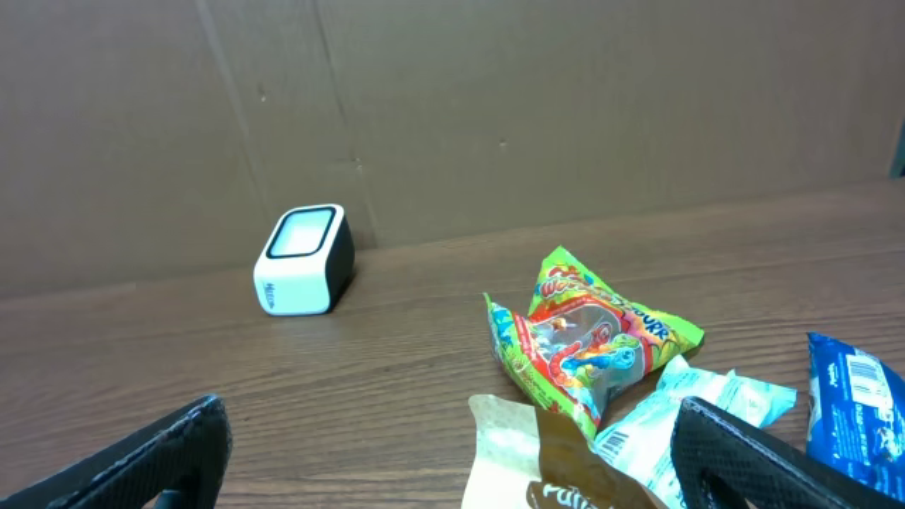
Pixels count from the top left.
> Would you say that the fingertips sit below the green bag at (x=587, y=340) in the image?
yes
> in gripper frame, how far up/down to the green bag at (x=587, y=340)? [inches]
down: 4.6 inches
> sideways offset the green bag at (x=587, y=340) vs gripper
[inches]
right: 3.8 inches
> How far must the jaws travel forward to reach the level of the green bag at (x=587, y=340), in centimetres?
approx. 19.6 centimetres
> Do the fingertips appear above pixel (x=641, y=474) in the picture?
yes
